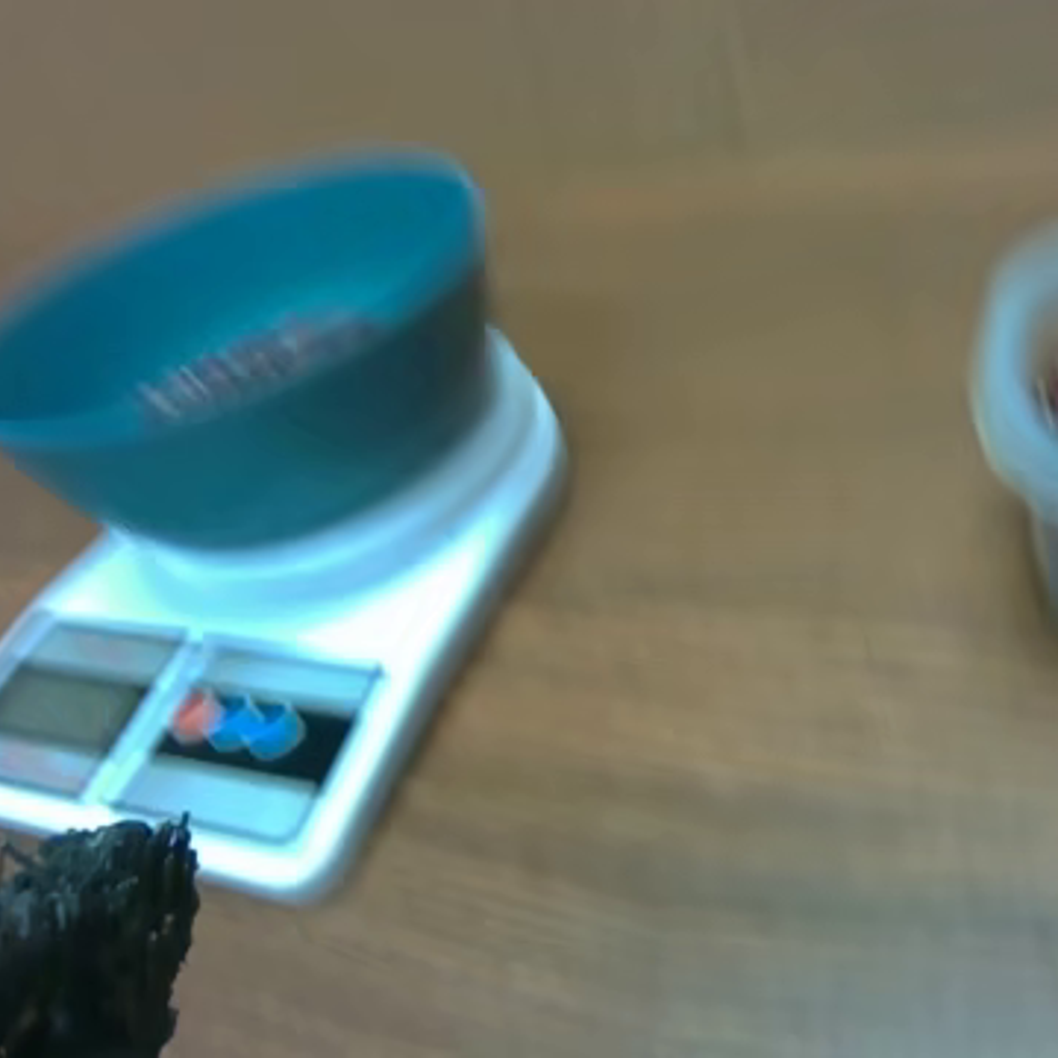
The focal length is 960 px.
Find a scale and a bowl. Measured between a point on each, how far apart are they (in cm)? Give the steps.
Scale: pixel (207, 686), depth ≈ 28.1 cm
Bowl: pixel (218, 439), depth ≈ 24.3 cm
Difference in the image plane ≈ 7.3 cm
Depth difference = 28.1 - 24.3 = 3.8 cm
Total distance = sqrt(difference in the image plane^2 + depth difference^2) = sqrt(7.3^2 + 3.8^2) = 8.2 cm
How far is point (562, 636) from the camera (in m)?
0.30
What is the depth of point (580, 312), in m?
0.46
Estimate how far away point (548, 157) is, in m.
0.61
